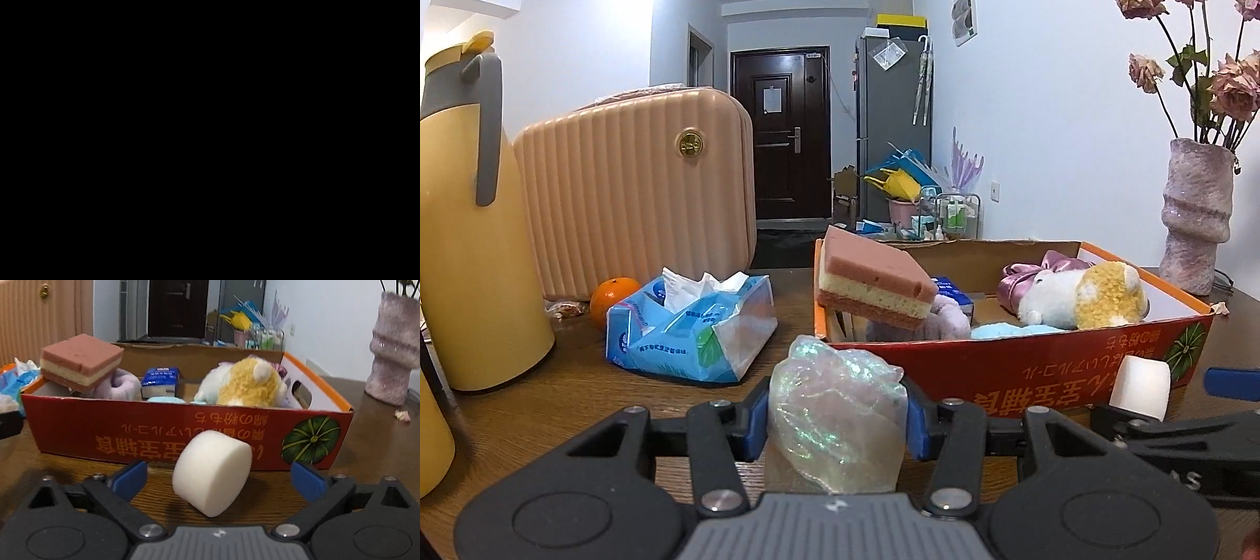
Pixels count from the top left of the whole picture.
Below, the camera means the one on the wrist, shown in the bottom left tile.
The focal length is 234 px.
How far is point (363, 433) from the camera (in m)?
0.307
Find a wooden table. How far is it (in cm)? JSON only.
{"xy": [408, 462], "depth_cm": 23.9}
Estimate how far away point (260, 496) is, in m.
0.194
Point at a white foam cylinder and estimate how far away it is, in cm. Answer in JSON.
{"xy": [212, 472], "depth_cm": 14.1}
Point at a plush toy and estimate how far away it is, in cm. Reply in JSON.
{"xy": [245, 385], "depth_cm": 22.2}
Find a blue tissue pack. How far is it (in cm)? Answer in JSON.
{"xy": [160, 381], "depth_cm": 34.1}
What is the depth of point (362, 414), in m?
0.367
